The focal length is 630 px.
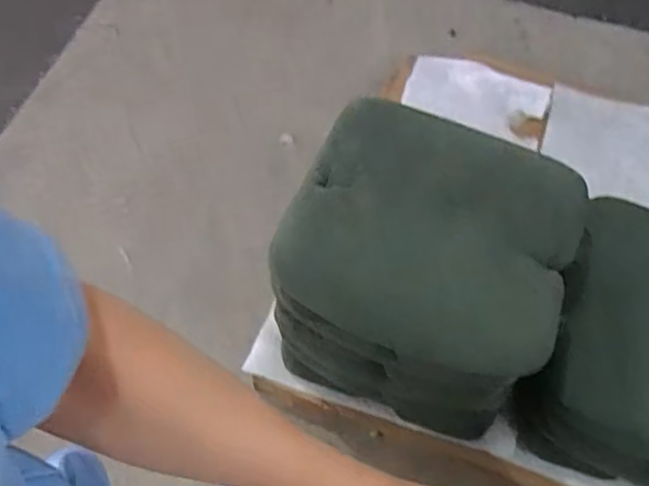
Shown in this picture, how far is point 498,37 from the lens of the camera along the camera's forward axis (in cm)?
205.6

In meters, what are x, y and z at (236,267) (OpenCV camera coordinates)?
(-0.238, 0.065, 1.695)

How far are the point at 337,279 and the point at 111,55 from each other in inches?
52.82

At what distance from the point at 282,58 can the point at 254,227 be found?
643mm

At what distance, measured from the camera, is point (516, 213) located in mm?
1003

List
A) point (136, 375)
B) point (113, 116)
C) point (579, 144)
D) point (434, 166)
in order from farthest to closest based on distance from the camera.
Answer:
point (113, 116), point (579, 144), point (434, 166), point (136, 375)

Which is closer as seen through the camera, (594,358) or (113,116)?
(594,358)

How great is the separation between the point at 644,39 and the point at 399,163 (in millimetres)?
1419

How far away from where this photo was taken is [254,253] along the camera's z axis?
166.6 cm

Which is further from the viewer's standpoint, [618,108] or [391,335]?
[618,108]

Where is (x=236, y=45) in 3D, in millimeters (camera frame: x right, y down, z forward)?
(-274, -615, 1952)

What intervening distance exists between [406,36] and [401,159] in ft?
3.67

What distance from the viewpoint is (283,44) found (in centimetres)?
200.6

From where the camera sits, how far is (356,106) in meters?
1.15

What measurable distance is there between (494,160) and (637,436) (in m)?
0.53

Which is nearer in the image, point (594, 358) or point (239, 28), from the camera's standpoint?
point (594, 358)

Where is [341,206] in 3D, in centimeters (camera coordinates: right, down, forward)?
(2.8, -6.1, 103.5)

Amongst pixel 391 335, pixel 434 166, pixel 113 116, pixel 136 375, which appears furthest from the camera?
pixel 113 116

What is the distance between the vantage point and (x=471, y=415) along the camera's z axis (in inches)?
46.00

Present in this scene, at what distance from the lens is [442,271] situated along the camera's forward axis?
0.96 m

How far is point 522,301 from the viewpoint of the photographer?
0.92m

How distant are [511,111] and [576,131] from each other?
17.4 centimetres

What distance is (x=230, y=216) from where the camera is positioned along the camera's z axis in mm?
1667
